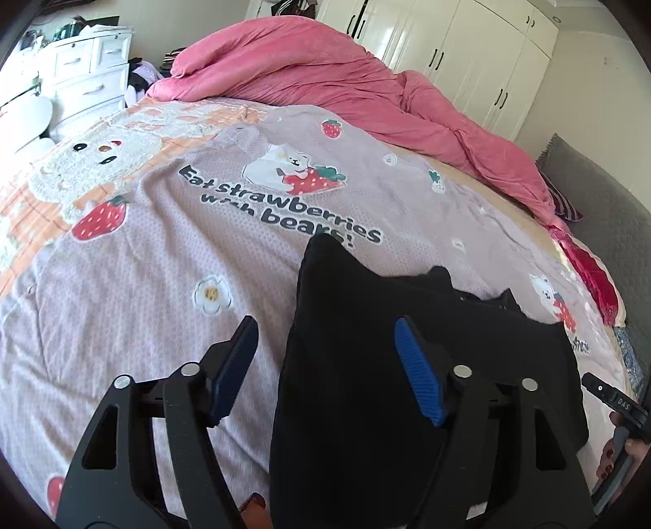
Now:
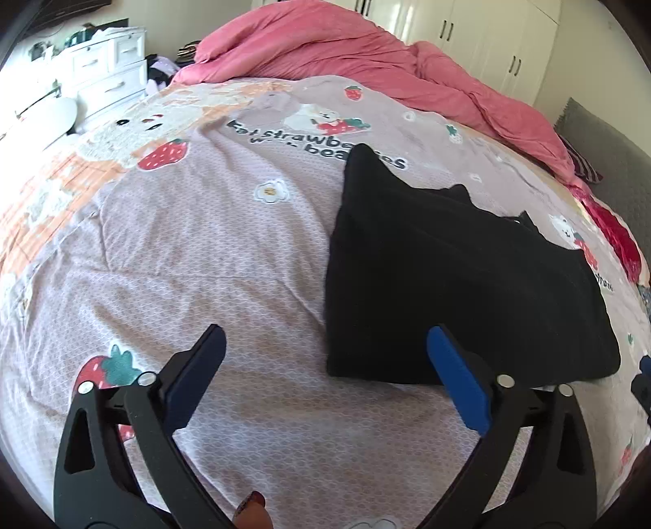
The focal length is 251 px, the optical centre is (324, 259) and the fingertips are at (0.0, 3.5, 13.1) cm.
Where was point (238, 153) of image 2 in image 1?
[180, 226]
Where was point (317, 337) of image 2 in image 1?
[264, 488]
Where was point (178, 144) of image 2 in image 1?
[116, 205]
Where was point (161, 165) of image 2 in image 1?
[96, 236]
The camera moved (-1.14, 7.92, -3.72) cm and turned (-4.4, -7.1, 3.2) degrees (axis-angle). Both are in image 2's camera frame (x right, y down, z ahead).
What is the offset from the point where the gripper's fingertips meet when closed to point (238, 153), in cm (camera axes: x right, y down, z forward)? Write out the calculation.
In image 1: (180, 226)
Lens distortion: too large to triangulate
Estimated depth ≈ 25.1 cm
Right of the camera ≈ -9.6 cm
Down from the camera ≈ -11.8 cm
Offset = (right, down, depth) - fingertips = (-9.6, -11.8, 25.1) - (0.0, 3.5, 13.1) = (-9.6, -15.3, 12.0) cm
Is that point where the fingertips would close? no
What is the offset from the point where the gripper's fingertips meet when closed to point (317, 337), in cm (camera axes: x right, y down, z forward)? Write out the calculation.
In image 1: (264, 488)
Lens distortion: too large to triangulate
Estimated depth ≈ 14.6 cm
Right of the camera ≈ -0.4 cm
Down from the camera ≈ 4.7 cm
Offset = (right, down, depth) - fingertips = (-0.4, 4.7, 14.6) - (0.0, 3.5, 13.1) = (-0.4, 1.2, 1.5) cm
Is that point where the fingertips would close? maybe
